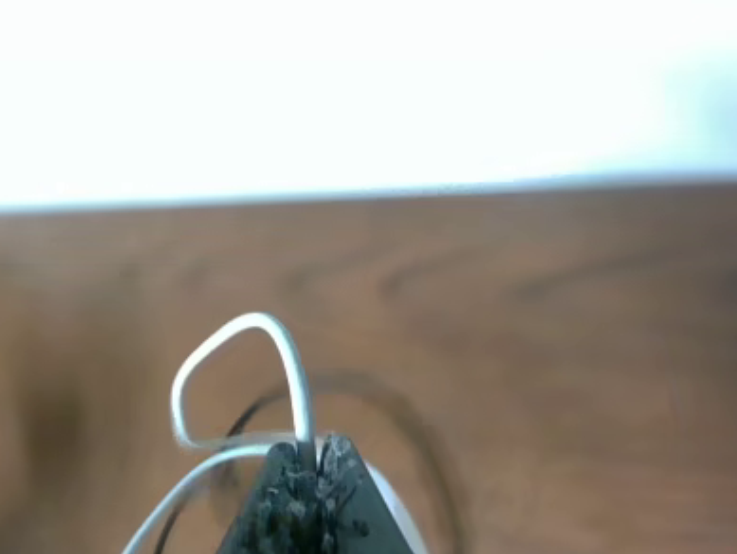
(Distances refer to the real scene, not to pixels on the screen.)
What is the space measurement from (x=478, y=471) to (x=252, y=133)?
12.90 inches

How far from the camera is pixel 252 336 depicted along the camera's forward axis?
536 millimetres

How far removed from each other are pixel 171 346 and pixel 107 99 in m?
0.232

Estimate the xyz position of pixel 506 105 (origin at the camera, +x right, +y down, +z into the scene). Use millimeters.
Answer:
(97, -122, 452)

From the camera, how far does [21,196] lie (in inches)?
28.16

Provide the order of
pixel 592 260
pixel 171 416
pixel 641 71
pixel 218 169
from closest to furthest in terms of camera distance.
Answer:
pixel 641 71
pixel 592 260
pixel 171 416
pixel 218 169

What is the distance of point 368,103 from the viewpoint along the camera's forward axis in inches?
18.67

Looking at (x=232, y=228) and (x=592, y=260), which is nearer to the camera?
(x=592, y=260)

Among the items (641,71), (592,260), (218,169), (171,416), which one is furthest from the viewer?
(218,169)

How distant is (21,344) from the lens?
2.043ft

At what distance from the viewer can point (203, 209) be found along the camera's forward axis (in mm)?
645

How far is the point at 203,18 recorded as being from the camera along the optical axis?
0.431 metres

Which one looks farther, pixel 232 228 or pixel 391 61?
pixel 232 228

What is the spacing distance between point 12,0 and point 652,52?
1.508 feet

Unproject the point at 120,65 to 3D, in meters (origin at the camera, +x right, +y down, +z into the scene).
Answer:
(-0.206, -0.176, 0.489)

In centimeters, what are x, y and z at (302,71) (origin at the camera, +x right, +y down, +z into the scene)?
(-5.0, -15.4, 45.8)

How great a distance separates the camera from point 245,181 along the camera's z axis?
593 millimetres

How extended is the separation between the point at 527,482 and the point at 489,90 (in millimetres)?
266

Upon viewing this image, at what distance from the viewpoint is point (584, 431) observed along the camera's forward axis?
417mm

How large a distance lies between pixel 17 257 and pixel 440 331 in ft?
1.759

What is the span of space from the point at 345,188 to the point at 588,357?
25.7 centimetres

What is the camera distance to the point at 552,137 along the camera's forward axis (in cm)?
46.9

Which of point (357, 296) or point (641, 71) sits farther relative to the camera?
point (357, 296)
